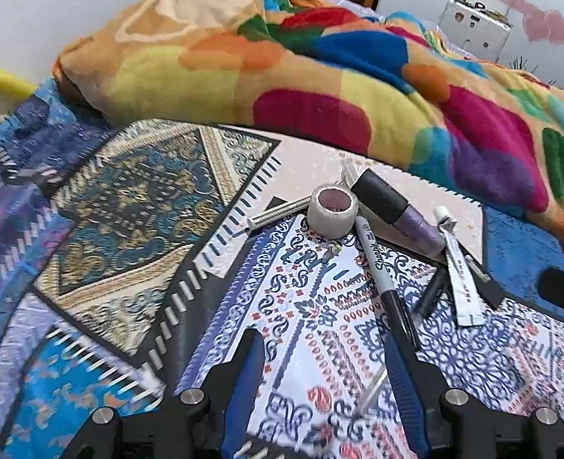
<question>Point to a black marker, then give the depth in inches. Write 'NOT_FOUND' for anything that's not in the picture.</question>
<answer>384,280, 8.2 inches</answer>
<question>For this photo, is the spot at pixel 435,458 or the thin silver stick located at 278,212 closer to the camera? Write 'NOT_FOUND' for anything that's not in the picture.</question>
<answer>That's the spot at pixel 435,458.</answer>
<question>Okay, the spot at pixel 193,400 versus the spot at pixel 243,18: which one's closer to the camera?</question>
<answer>I'd say the spot at pixel 193,400.</answer>
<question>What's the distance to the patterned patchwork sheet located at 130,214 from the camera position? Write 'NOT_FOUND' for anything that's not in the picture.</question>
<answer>Estimated at 9.6 inches.</answer>
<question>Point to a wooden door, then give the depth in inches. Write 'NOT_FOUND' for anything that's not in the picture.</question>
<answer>NOT_FOUND</answer>
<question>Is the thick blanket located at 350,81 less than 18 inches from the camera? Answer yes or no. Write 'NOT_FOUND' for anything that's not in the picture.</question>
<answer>yes</answer>
